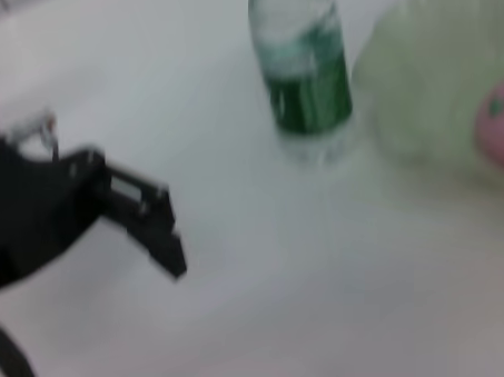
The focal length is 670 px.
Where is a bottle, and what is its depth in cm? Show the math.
Location: (298, 55)
Opposite edges: (252, 33), (336, 9)
Apparent size = sqrt((336 - 252)^2 + (33 - 9)^2) = 87 px
True size: about 5.6 cm
Distance from the camera = focal length * true size / apparent size = 670 * 5.6 / 87 = 43.1 cm
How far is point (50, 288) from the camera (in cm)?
45.8
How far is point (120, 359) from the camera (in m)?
0.403
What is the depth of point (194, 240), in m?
0.463
